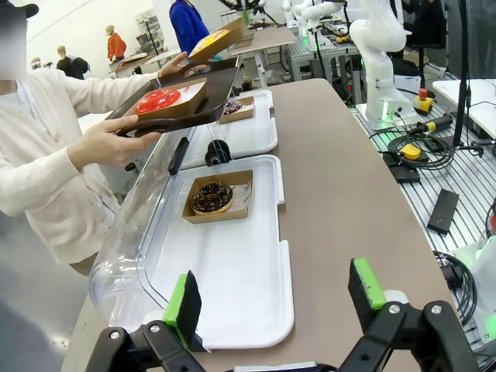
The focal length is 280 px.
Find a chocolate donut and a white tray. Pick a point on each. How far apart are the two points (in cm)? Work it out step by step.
Chocolate donut: at (212, 198), depth ~ 59.0 cm
White tray: at (236, 259), depth ~ 48.3 cm
Gap across the image ~ 11.8 cm
Depth gap = 59.0 - 48.3 = 10.7 cm
Straight-line distance = sqrt(gap across the image**2 + depth gap**2) = sqrt(11.8**2 + 10.7**2) = 15.9 cm
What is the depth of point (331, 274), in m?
0.42
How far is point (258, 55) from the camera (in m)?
2.20
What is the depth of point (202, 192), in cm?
61.1
